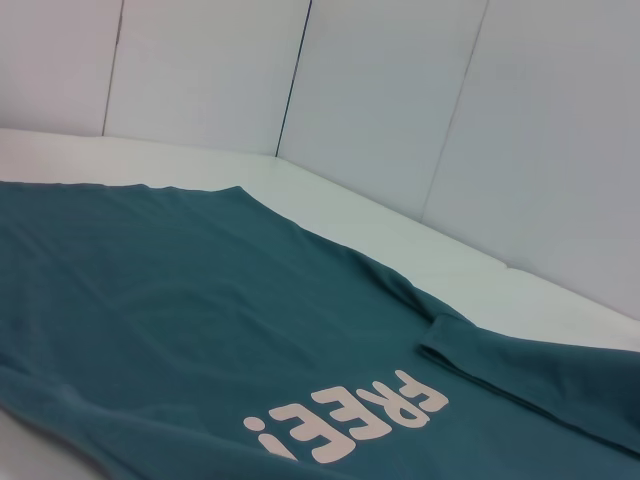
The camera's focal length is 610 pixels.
Q: Given the point at column 554, row 118 and the shirt at column 180, row 299, return the one closer to the camera. Answer in JSON.
A: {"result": "shirt at column 180, row 299"}
Q: How distant is the point at column 183, row 424 from the shirt at column 180, row 299 (millimeters)? Answer in JSON.
A: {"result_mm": 173}
Q: Tell me the distance from the camera to the point at column 422, row 163. Measure in millimeters. Answer in JSON.
A: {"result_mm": 1065}
Q: Find the depth of the point at column 183, row 424. Measure in millimeters. Answer in JSON.
A: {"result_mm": 354}
Q: Next: the point at column 304, row 365 or the point at column 471, row 169, which is closer to the camera? Answer in JSON.
A: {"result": "point at column 304, row 365"}
Q: How far from the camera would you say the point at column 182, row 98 is (millimeters)? Answer in JSON.
A: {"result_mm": 1108}
Q: Find the depth of the point at column 265, row 50. Measure in millimeters. Answer in JSON.
A: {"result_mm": 1191}
